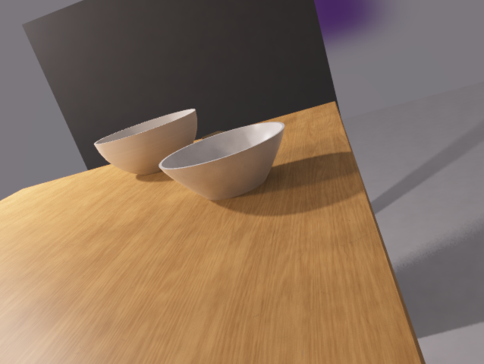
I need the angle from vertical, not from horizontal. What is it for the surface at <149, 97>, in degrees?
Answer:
0
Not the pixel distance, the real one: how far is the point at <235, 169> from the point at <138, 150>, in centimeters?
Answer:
30.0
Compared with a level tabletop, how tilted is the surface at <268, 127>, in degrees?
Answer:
64
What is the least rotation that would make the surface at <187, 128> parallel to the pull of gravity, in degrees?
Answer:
18
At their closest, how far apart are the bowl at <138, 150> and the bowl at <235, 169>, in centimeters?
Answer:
13.7
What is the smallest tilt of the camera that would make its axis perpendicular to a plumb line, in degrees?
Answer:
16
